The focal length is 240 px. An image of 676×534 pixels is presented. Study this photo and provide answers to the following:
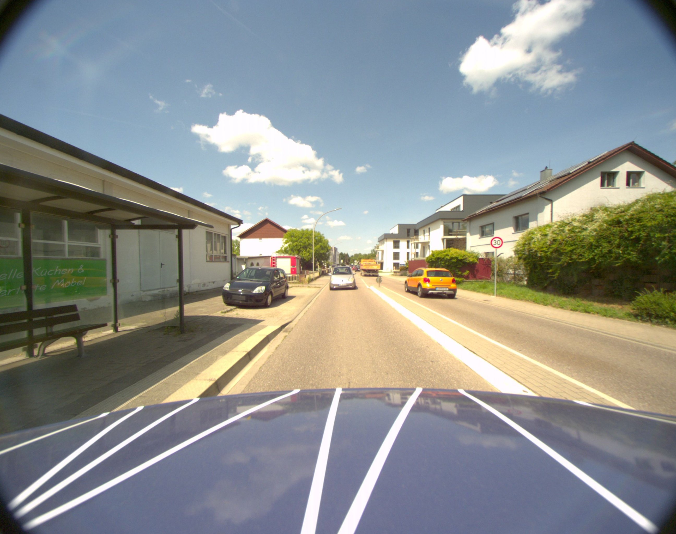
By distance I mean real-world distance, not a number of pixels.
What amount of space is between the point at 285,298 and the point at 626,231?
463 inches

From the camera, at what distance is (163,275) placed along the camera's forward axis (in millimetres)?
10775

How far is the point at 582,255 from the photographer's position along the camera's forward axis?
7953 millimetres

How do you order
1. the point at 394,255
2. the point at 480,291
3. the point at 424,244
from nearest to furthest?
1. the point at 480,291
2. the point at 424,244
3. the point at 394,255

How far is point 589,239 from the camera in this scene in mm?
7716

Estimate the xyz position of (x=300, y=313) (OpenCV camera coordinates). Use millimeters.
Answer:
(-1379, 1568, 8422)

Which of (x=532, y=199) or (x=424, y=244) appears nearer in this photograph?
(x=532, y=199)

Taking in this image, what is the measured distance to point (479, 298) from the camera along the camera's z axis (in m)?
12.2

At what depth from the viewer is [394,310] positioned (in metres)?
8.44

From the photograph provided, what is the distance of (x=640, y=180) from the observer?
1813 centimetres

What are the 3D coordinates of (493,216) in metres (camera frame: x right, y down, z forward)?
(16.04, -5.59, 24.75)

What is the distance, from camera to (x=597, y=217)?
7.77 meters

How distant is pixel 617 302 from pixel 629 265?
1.63 metres

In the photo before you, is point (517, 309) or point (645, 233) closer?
point (645, 233)

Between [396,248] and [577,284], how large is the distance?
6415 cm

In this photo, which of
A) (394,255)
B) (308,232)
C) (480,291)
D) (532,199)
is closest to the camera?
(480,291)

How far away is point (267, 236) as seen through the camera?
41.0 meters

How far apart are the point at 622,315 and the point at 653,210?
3.00 metres

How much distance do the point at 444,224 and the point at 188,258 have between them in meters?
45.8

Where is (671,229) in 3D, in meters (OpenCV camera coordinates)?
(8.15, -0.99, 5.82)

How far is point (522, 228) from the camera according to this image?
2108 centimetres

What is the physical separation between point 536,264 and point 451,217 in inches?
1329

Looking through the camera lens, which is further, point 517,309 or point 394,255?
point 394,255
